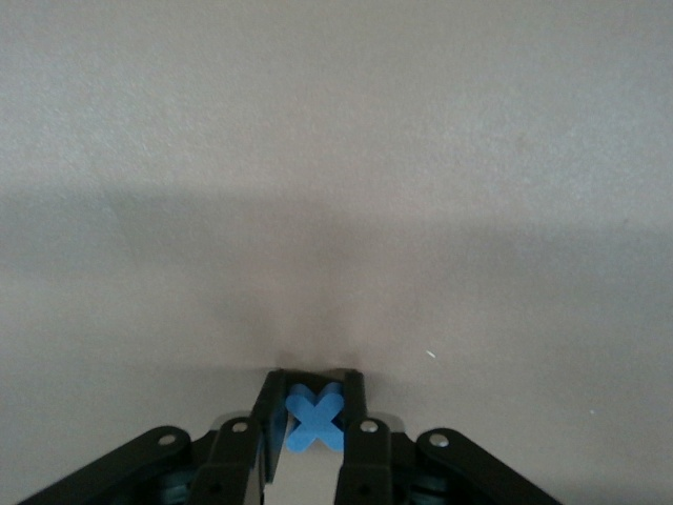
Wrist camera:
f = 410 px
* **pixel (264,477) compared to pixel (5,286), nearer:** pixel (264,477)
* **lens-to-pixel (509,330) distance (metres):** 0.15
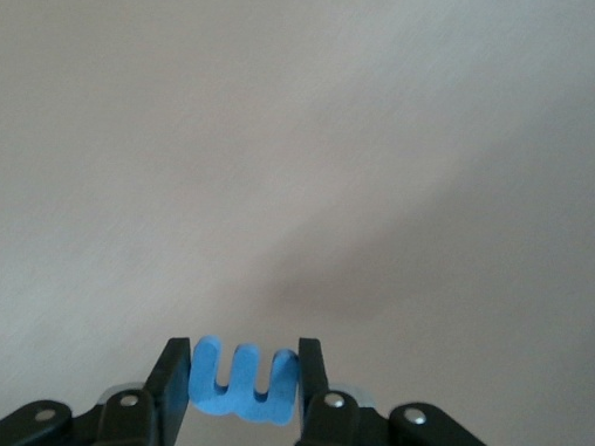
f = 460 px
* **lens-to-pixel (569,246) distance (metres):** 0.21
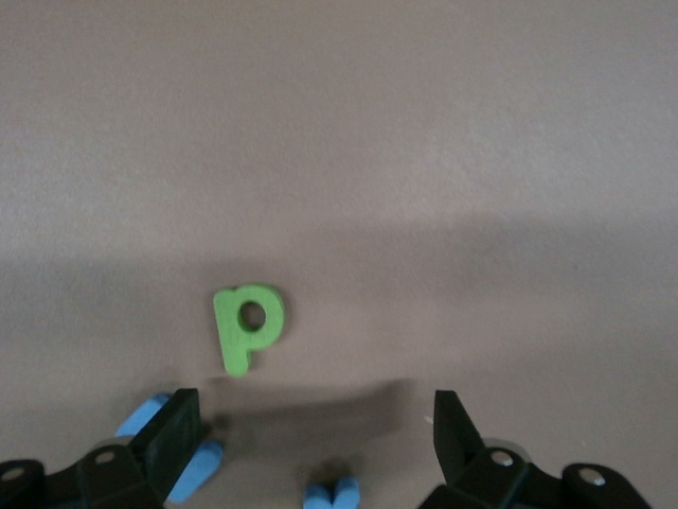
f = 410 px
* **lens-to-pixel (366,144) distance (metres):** 0.16
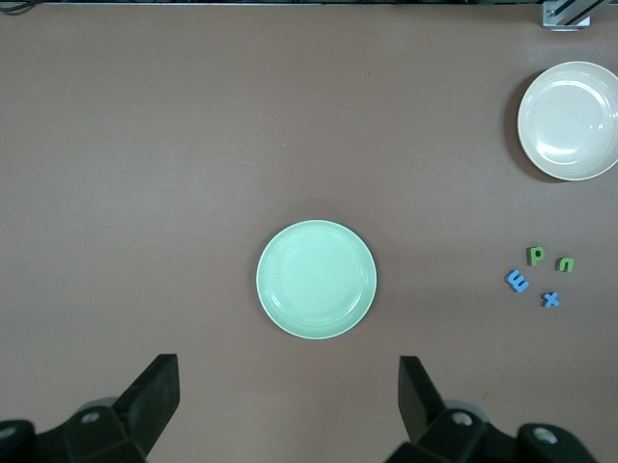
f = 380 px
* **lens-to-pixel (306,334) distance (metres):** 0.63
